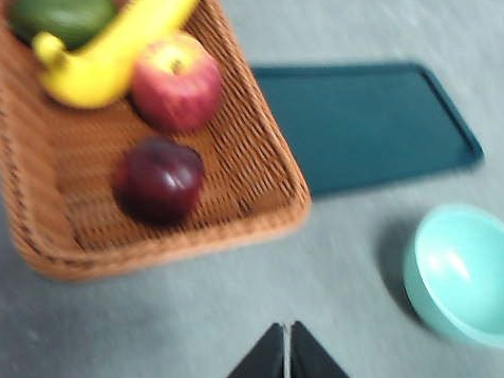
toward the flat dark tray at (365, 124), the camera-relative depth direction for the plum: farther
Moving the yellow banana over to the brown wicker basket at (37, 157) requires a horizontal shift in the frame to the left.
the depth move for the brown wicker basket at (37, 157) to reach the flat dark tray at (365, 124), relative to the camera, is farther
